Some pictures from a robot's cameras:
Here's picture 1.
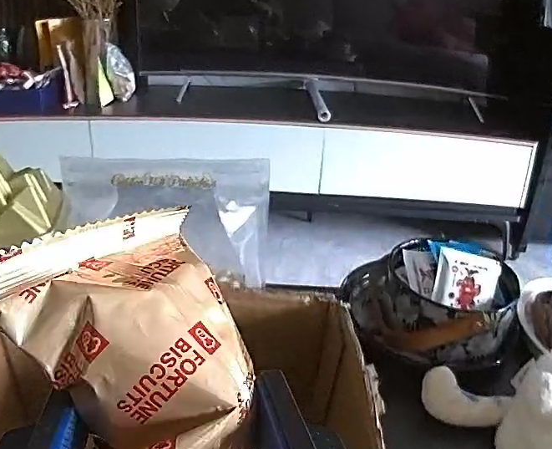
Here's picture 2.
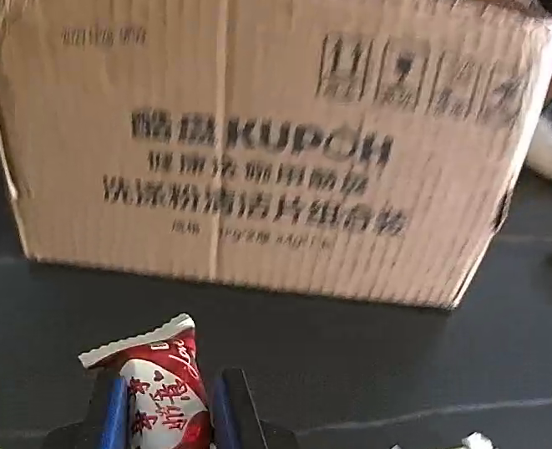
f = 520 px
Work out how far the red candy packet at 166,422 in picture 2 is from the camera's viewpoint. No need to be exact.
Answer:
Roughly 0.1 m
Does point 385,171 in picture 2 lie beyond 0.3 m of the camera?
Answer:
No
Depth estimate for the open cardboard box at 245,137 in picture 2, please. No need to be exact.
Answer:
Roughly 0.2 m
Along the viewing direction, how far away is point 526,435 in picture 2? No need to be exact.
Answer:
Roughly 0.2 m
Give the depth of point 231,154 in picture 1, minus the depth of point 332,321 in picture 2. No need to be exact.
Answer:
1.1 m
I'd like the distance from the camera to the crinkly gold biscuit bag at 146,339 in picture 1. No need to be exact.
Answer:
Roughly 0.1 m
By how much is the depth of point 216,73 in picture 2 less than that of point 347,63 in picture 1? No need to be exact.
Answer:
1.4 m
